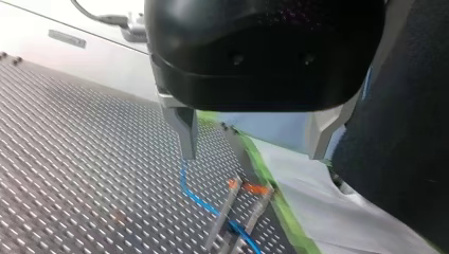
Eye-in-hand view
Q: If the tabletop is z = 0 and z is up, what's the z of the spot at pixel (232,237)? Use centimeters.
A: Around 11.8 cm.
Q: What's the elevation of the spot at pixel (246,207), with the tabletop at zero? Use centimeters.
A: Around 0.0 cm.
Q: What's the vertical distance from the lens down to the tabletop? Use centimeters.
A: Around 25.5 cm.
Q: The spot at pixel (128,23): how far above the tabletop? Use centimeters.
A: Around 21.3 cm.
